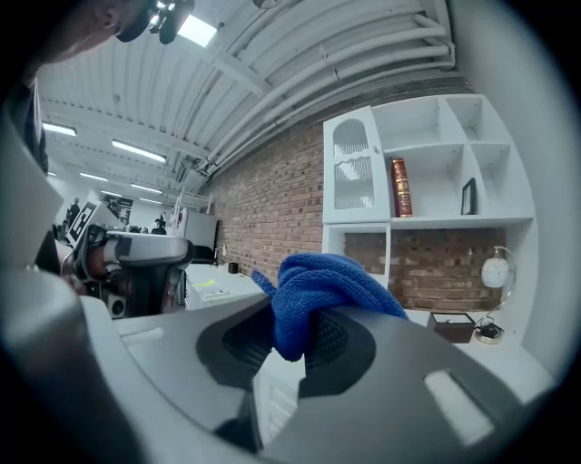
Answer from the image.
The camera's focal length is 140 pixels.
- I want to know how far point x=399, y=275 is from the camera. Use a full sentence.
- Point x=399, y=275 has a depth from the camera of 0.645 m.
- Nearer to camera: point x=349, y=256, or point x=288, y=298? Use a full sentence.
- Comparing point x=349, y=256 and point x=288, y=298, the smaller distance from the camera belongs to point x=288, y=298.
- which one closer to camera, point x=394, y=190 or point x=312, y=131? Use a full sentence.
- Between point x=312, y=131 and point x=394, y=190, the nearer to the camera turns out to be point x=394, y=190.
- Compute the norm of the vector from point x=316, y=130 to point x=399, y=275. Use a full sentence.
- The 3D distance between point x=316, y=130 and point x=399, y=275 comes to 1.396 m.
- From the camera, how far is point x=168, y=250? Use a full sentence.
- Seen from the camera, point x=168, y=250 lies at a depth of 0.107 m.
